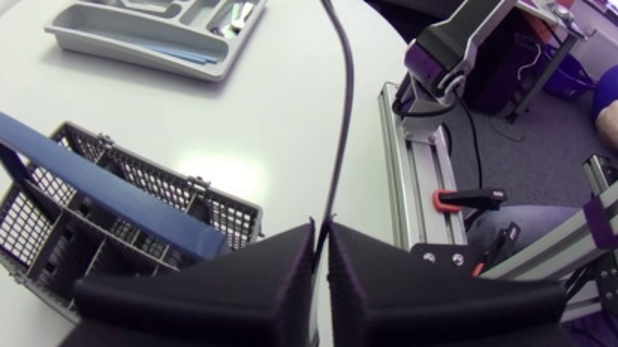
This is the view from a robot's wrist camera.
The surface at (309, 103) is how far from the camera? No need to be exact.
about 510 millimeters
How far does the camera sit from the surface at (322, 159)? No need to be exact.
about 459 millimeters
Does the surface at (118, 255) appear closer to the camera than the surface at (69, 5) in this picture?
yes
The surface at (98, 175) vs the surface at (564, 106), which is nearer the lens?
the surface at (98, 175)
For this image, determine the depth of the surface at (86, 103). No need to be exact.
about 421 millimeters
I'd like to know the distance between the surface at (564, 106) and the surface at (322, 159). No need to be exact.
about 2670 millimeters
